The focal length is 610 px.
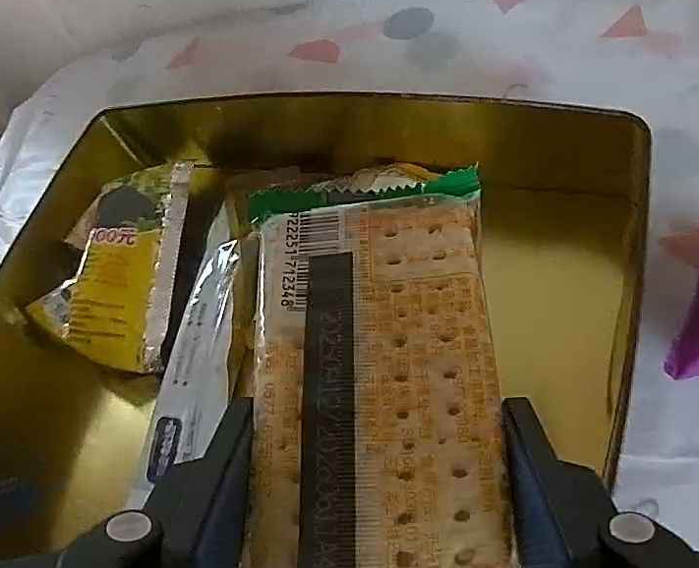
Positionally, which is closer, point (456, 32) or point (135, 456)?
point (135, 456)

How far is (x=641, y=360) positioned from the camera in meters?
0.199

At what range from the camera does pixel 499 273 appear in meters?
0.233

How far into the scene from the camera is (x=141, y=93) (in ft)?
1.369

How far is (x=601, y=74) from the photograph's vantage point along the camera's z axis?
265 mm

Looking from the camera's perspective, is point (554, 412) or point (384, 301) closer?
point (384, 301)

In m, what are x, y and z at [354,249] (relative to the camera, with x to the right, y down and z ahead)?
(0.001, -0.008, 0.132)

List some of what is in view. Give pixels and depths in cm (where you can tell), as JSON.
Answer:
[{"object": "gold tin", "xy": [626, 271]}, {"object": "yellow packet", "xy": [121, 287], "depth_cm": 26.6}, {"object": "cracker pack", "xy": [381, 408], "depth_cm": 11.0}]

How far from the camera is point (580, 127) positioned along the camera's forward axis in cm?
20.1

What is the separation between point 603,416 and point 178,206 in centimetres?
20.9

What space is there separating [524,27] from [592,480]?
278 mm

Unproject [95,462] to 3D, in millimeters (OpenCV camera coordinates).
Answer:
(-119, 85, 258)

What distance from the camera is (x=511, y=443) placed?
98mm

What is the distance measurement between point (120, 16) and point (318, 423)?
1.488 feet

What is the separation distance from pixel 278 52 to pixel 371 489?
33.2 cm

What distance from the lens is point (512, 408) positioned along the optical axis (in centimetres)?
10.5

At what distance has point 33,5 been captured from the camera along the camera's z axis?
1.475 feet

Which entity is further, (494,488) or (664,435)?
(664,435)
